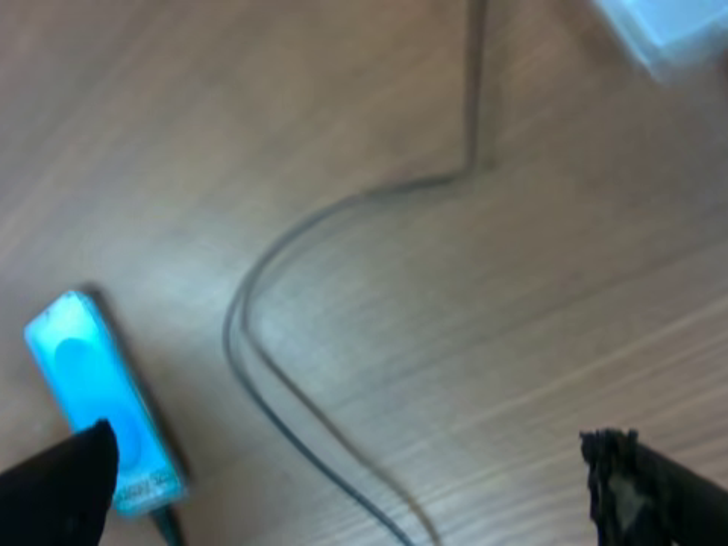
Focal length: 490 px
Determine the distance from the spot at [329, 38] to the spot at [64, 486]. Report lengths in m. About 0.221 m apart.
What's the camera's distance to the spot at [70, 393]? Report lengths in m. It's about 0.321 m away.
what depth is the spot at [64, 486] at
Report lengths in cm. Looks like 7.6 cm.
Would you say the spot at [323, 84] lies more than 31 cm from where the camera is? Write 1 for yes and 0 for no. 0
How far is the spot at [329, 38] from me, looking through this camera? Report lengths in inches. Roughly 9.4 in.
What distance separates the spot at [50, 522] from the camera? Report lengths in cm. Estimated at 7.5 cm.
